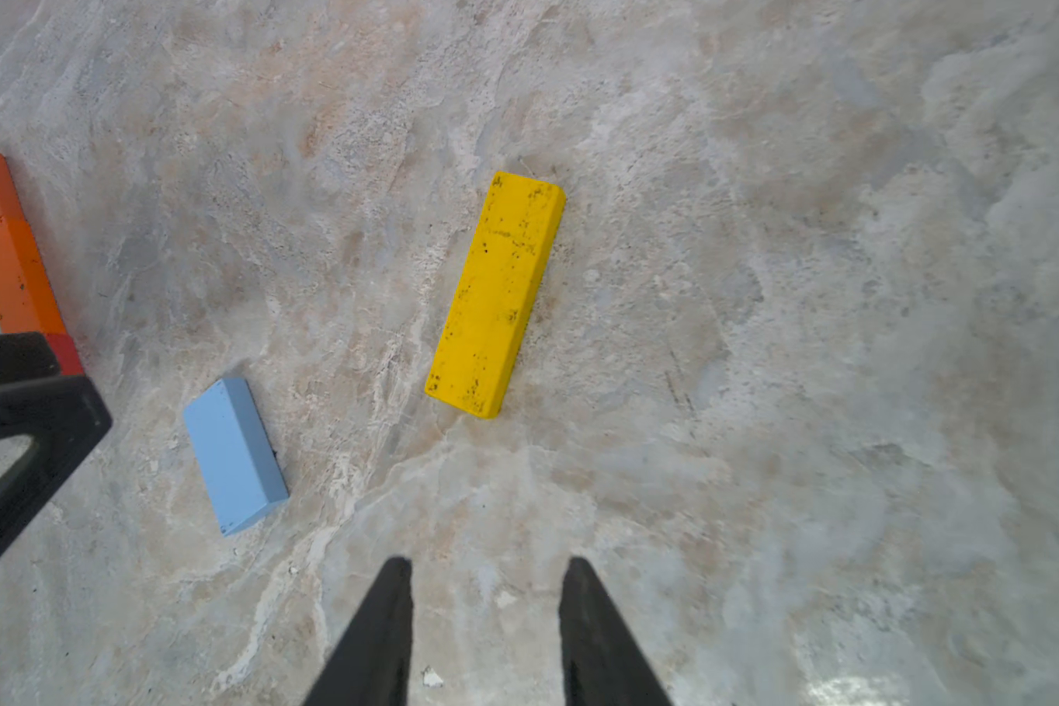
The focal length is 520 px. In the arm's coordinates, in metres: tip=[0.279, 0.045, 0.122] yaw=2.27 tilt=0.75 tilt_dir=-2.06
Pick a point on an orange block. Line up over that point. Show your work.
Orange block: pixel (19, 287)
Going straight down, the gripper lands at: (590, 499)
Error right in the picture ≈ -0.326 m
Error up in the picture ≈ 0.095 m
Picture right, in the arm's axes = (cos(yaw), sin(yaw)) = (cos(2.27), sin(2.27)) = (-0.644, 0.765)
Picture up, in the arm's axes = (-sin(yaw), cos(yaw)) = (-0.765, -0.644)
Move = error right · picture right + error up · picture up = -0.326 · (-0.644, 0.765) + 0.095 · (-0.765, -0.644) = (0.137, -0.311) m
Target = tip + move = (0.279, 0.045) + (0.137, -0.311) = (0.416, -0.266) m
Distance to move = √(0.137² + (-0.311)²) = 0.340 m
Already lined up (within 0.02 m)? 0.340 ≥ 0.02, so no
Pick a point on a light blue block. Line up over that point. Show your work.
Light blue block: pixel (241, 478)
Going straight down, the gripper lands at: (590, 499)
Error right in the picture ≈ -0.152 m
Error up in the picture ≈ 0.002 m
Picture right, in the arm's axes = (cos(yaw), sin(yaw)) = (cos(2.27), sin(2.27)) = (-0.644, 0.765)
Picture up, in the arm's axes = (-sin(yaw), cos(yaw)) = (-0.765, -0.644)
Move = error right · picture right + error up · picture up = -0.152 · (-0.644, 0.765) + 0.002 · (-0.765, -0.644) = (0.096, -0.118) m
Target = tip + move = (0.279, 0.045) + (0.096, -0.118) = (0.375, -0.073) m
Distance to move = √(0.096² + (-0.118)²) = 0.152 m
Already lined up (within 0.02 m)? 0.152 ≥ 0.02, so no
